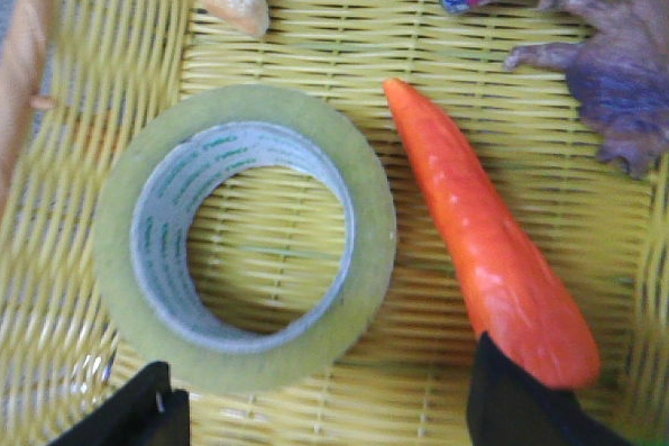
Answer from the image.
In photo terms, if a rope tied to the tape is pulled rightwards, does the tape move away from the centre or toward the centre? -> Toward the centre.
To tow the tape further from the centre of the photo, which side of it should the rope be tied to, left or right? -> Left.
